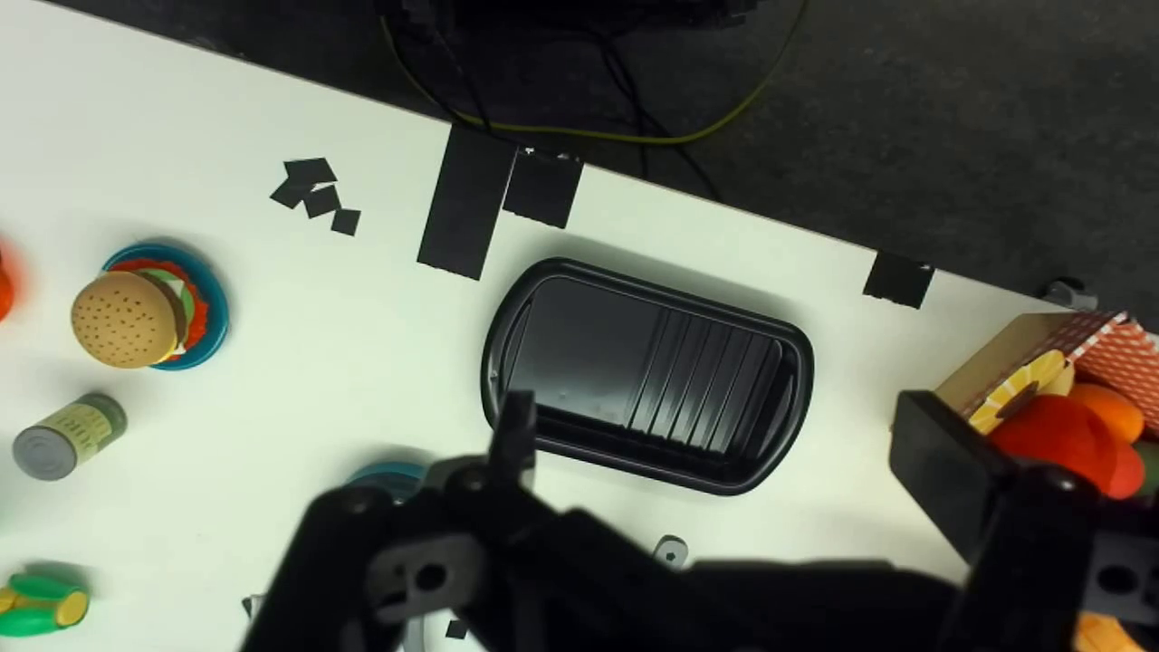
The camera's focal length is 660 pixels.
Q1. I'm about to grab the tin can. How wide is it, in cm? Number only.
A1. 4.2

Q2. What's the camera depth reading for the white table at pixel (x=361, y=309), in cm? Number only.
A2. 51.8

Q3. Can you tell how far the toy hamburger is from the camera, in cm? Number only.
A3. 44.7

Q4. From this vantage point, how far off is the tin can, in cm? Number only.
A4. 48.7

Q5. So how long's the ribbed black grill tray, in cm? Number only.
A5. 25.7

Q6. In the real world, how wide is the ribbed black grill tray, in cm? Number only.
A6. 15.1

